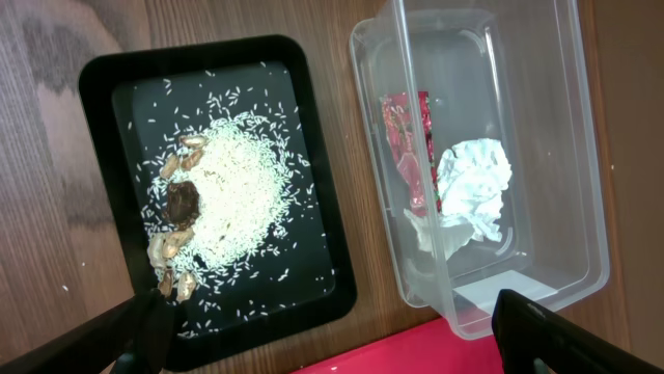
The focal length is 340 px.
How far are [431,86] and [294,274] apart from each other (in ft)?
0.858

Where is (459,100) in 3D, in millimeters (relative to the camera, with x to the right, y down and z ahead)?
(150, -104, 400)

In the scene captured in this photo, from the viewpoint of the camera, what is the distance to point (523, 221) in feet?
1.363

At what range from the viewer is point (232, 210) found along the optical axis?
1.078ft

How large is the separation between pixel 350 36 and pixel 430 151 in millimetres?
152

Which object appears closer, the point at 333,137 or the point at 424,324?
the point at 333,137

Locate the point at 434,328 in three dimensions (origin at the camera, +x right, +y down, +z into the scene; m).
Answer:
(0.119, 0.166, 0.395)

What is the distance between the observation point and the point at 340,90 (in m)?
0.360

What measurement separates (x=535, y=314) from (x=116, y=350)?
0.094m

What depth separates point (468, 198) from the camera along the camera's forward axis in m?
0.363

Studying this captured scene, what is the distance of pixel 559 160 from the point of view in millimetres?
358

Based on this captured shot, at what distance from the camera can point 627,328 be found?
0.485 metres

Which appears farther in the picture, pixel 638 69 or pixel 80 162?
pixel 638 69

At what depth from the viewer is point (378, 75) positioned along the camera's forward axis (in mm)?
355

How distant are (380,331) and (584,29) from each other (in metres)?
0.477

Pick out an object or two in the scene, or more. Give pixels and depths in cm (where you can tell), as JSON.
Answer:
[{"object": "clear tub", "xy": [581, 239]}, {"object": "napkin", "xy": [472, 187], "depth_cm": 36.0}]

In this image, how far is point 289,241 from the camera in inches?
13.66

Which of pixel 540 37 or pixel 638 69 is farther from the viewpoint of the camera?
pixel 638 69
